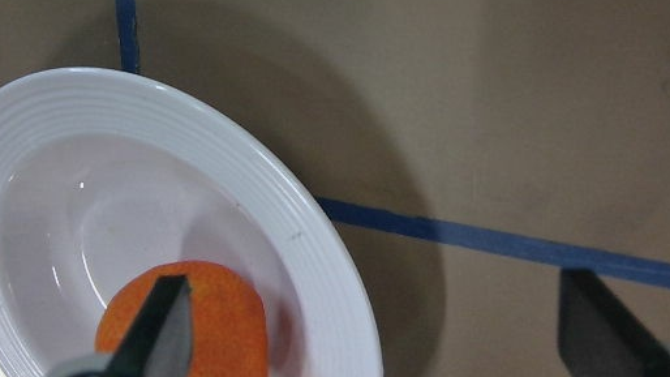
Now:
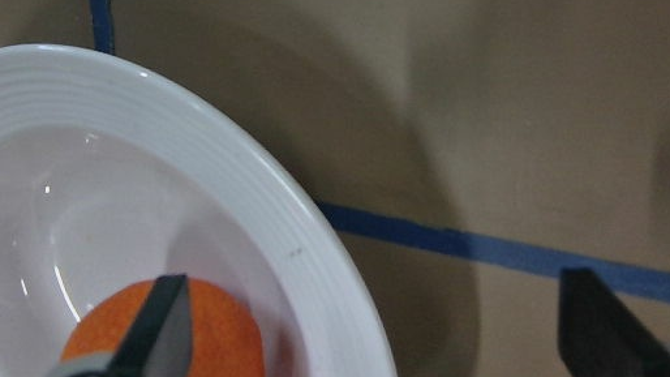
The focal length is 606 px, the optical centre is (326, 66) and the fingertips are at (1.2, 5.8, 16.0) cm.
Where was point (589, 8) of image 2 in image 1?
[527, 42]
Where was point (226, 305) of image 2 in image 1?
[235, 283]
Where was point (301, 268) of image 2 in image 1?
[301, 248]
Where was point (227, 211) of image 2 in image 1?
[237, 201]
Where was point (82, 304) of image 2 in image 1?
[106, 286]
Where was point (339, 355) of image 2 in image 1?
[331, 319]
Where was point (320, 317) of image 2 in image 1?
[315, 288]
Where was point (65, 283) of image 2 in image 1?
[90, 269]
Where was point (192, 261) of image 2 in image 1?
[204, 247]
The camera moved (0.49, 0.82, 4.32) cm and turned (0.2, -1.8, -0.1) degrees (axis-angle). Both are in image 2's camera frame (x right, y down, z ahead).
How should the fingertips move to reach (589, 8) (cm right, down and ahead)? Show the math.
Match in image 1: (527, 42)
Lens distortion: small
With the camera's turn undone = (527, 42) rotated by (-0.2, 1.8, 0.1) degrees = (548, 44)
Disparity in x = 548 - 589 = -41 px
Pixels from centre = 548 - 326 = 222 px
Depth = (focal length * move right - pixels from centre * move ahead) / disparity = (606 * 0.49 - 222 * 4.32) / (-41) = (296.94 - 959.04) / (-41) = -662.1 / (-41) = 16.1 cm
Right of the camera = (x - centre x) * depth / focal length = (589 - 326) * 16.1 / 606 = 7.0 cm
Down from the camera = (y - centre y) * depth / focal length = (8 - 66) * 16.1 / 606 = -1.5 cm
Offset = (right, down, depth) - fingertips = (7.0, -1.5, 16.1) - (1.2, 5.8, 16.0) = (5.8, -7.3, 0.1) cm
Is that point where the fingertips would close? no
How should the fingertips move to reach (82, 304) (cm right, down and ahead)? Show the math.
Match in image 1: (106, 286)
Lens distortion: small
With the camera's turn undone = (106, 286) rotated by (-0.2, 1.8, 0.1) degrees = (127, 286)
Disparity in x = 127 - 82 = 45 px
Pixels from centre = 127 - 326 = -199 px
Depth = (focal length * move right - pixels from centre * move ahead) / disparity = (606 * 0.49 - (-199) * 4.32) / 45 = (296.94 - (-859.68)) / 45 = 1156.62 / 45 = 25.7 cm
Right of the camera = (x - centre x) * depth / focal length = (82 - 326) * 25.7 / 606 = -10.3 cm
Down from the camera = (y - centre y) * depth / focal length = (304 - 66) * 25.7 / 606 = 10.1 cm
Offset = (right, down, depth) - fingertips = (-10.3, 10.1, 25.7) - (1.2, 5.8, 16.0) = (-11.5, 4.3, 9.7) cm
Is that point where the fingertips would close? no
